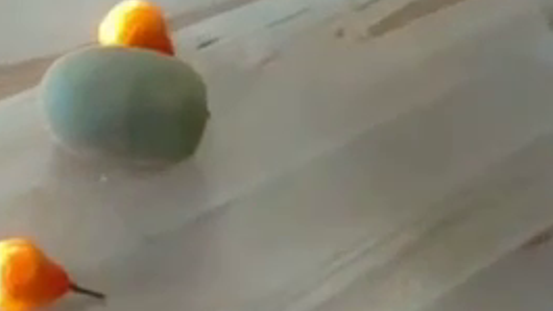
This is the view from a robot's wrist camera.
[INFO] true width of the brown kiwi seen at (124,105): 4.8 centimeters
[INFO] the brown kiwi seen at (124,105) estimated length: 6.8 centimeters
